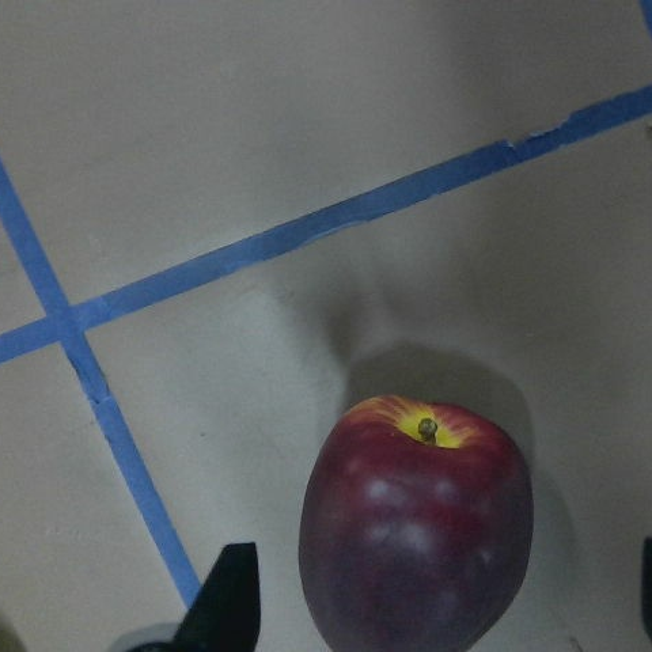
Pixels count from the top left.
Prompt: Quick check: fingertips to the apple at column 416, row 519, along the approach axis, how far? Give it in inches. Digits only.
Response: 0.7

